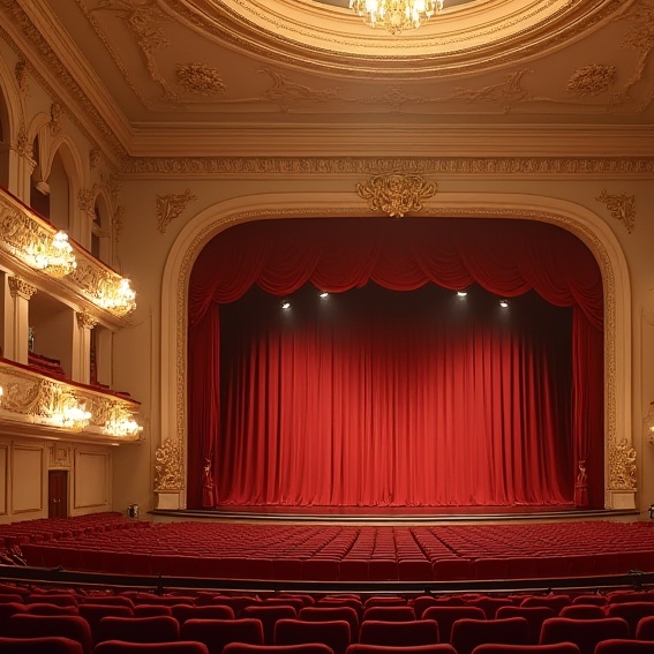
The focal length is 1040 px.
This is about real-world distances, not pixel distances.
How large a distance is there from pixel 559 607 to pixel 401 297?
768 inches

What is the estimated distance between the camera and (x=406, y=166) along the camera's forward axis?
67.1 ft

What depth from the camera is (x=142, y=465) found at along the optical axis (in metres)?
20.6

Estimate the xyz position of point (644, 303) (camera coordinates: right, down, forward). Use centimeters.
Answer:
(628, -45, 2033)

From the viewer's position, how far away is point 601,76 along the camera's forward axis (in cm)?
1764

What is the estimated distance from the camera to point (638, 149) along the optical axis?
2012cm

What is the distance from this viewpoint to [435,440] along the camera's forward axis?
24.9 meters

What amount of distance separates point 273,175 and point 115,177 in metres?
3.16

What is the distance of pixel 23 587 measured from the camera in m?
7.19

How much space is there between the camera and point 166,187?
21.1m

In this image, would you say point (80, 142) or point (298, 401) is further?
point (298, 401)

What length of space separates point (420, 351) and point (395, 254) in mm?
3936

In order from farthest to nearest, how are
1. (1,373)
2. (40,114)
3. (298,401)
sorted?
(298,401), (40,114), (1,373)

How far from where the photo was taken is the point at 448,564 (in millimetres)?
8906

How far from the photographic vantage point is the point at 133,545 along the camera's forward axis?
11.6 m

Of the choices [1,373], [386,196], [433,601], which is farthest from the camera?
[386,196]

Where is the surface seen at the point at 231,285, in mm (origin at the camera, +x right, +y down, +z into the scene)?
(-1972, -875, 21762)

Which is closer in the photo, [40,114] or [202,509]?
[40,114]

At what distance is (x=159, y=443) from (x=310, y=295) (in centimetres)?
589

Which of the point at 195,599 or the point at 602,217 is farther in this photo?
the point at 602,217

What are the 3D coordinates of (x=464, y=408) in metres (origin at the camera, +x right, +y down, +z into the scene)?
(3.25, 1.92, 24.72)

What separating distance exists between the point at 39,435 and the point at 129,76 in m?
6.28

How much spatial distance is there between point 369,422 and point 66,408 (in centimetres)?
1001
